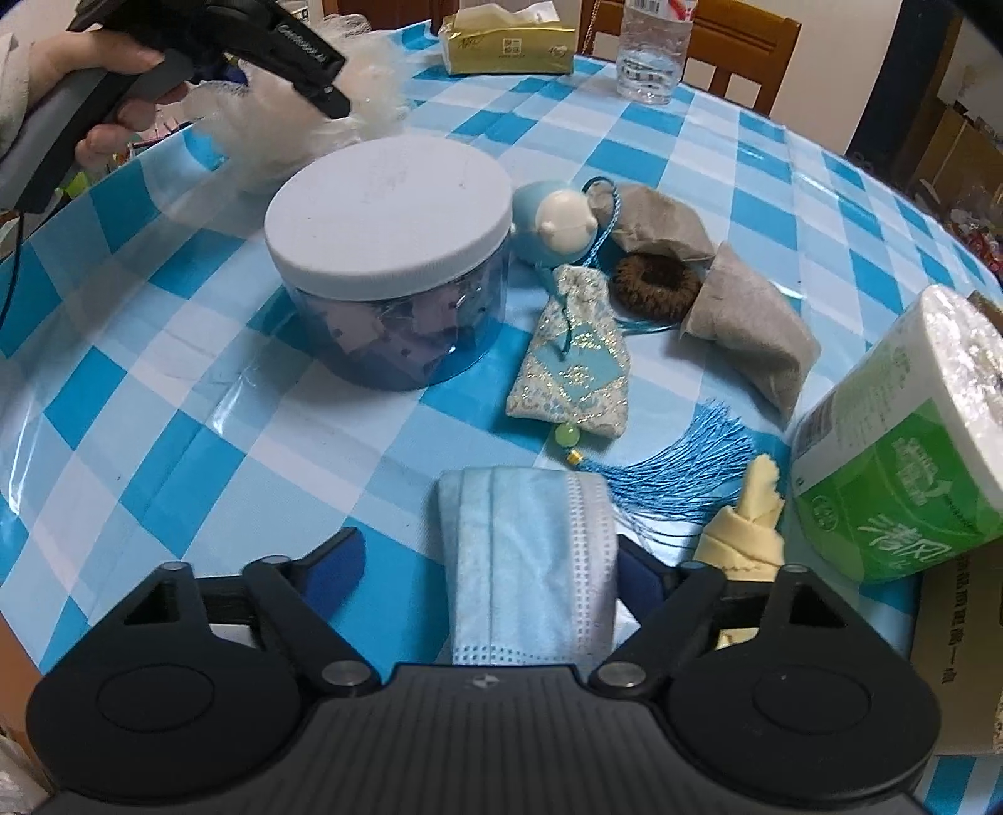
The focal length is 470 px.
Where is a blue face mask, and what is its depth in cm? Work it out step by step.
Position in the image: (527, 538)
Endpoints: (446, 572), (615, 572)
Span in the image = 615 - 446 = 169 px
Actual span ≈ 5.0 cm
Distance from the camera = focal length · actual span / span in the image = 470 · 5.0 / 169 = 13.9 cm
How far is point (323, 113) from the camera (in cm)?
20.1
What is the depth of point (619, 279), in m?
0.216
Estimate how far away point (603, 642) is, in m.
0.121
